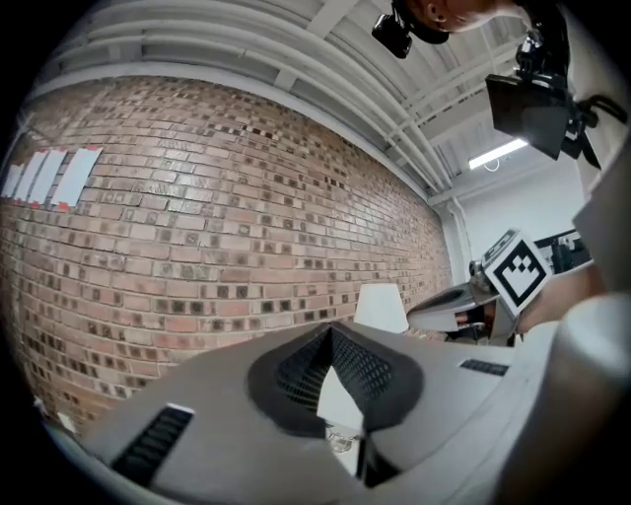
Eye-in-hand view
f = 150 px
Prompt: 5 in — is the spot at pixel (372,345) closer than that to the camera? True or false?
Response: True.

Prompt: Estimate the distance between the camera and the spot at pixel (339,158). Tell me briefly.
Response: I'd estimate 38.7 in.

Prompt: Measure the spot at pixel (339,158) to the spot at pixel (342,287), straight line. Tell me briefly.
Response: Estimated: 35.3 in.

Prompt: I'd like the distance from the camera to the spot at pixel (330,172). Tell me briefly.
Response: It's roughly 35.2 in from the lens.

